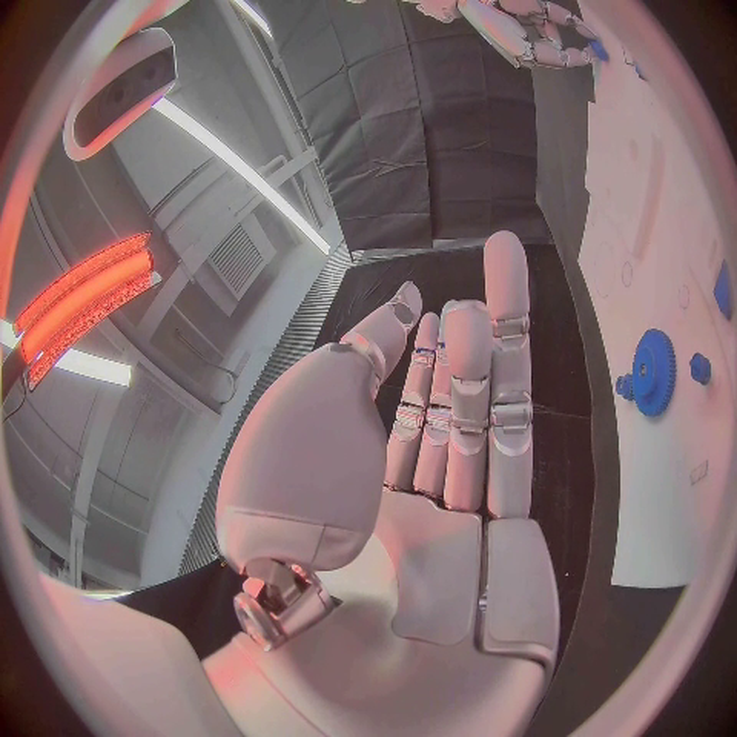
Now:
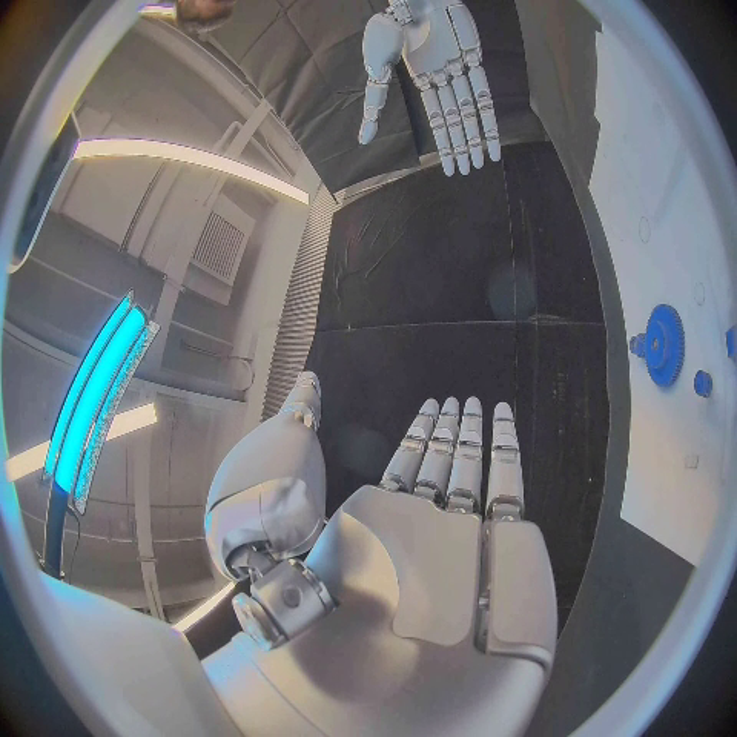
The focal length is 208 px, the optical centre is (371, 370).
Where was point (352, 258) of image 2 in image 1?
[354, 313]
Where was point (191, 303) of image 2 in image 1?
[196, 298]
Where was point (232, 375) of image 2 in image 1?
[214, 383]
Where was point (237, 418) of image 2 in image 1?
[207, 427]
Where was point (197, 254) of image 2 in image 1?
[215, 256]
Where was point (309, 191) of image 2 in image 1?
[331, 244]
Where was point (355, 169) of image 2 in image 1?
[374, 235]
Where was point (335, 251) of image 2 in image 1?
[340, 303]
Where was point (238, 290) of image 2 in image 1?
[243, 308]
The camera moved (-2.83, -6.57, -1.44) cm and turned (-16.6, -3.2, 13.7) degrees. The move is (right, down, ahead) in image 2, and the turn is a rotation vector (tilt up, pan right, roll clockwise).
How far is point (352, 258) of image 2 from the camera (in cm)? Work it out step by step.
Same point in image 1: (354, 313)
Lens distortion: too large to triangulate
Depth by eye ≈ 104.7 cm
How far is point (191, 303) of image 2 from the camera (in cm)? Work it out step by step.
Same point in image 1: (196, 298)
Lens distortion: too large to triangulate
Depth by eye ≈ 120.9 cm
